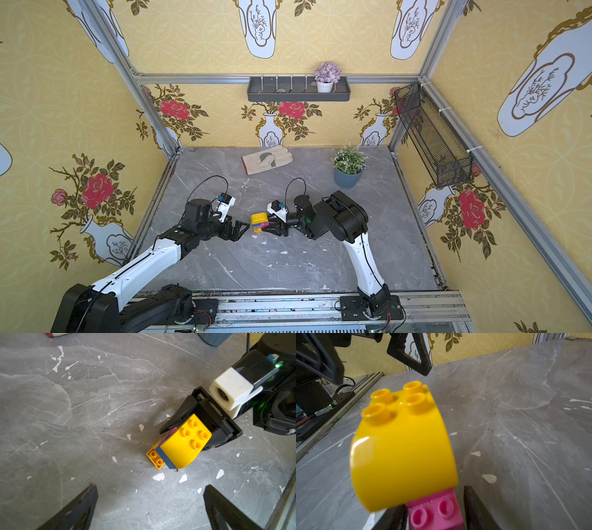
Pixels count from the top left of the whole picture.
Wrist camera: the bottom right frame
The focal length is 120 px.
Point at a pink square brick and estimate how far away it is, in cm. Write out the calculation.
Location: (435, 514)
Edge pixels: (408, 516), (460, 509)
Span in pixels = sqrt((460 - 408)^2 + (516 - 509)^2) = 52 px
Physical span ≈ 2.7 cm
Distance from the camera = focal length * physical span / span in pixels = 120 * 2.7 / 52 = 6.2 cm
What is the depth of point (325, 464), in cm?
16.7
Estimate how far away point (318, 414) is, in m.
0.276
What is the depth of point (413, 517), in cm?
6.1
